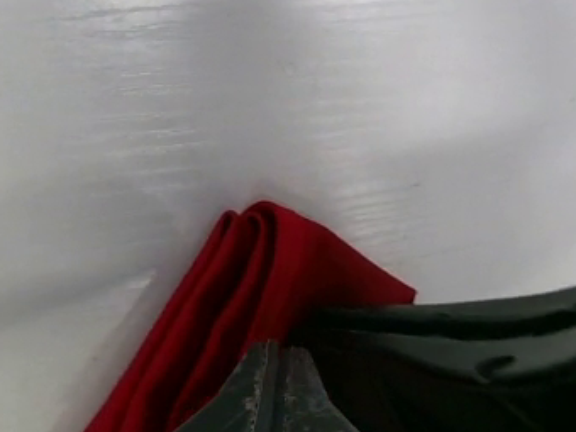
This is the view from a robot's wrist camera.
Q1. Is pixel [295, 387] nearer to the camera than pixel [358, 58], or the other way round?
A1. Pixel [295, 387].

Q2. Tell me how far into the scene pixel [97, 388] sits, measured from the camera. A rough figure will do.
A2. 18 cm.

Q3. Can you measure pixel [216, 356] to pixel [295, 387]? A rough figure will do.
A3. 7 cm.

Q4. I'd like to know which is nearer the camera: pixel [500, 392] or pixel [295, 180].
A4. Pixel [500, 392].

Q5. Is pixel [216, 356] at less than 9 cm from the camera?
A5. No.

Q6. Could you estimate how far pixel [72, 360] is from the camera? A rough figure will do.
A6. 17 cm.

Q7. Quick check: how far is pixel [97, 388] from pixel [295, 180]? A rough figure will do.
A7. 8 cm.

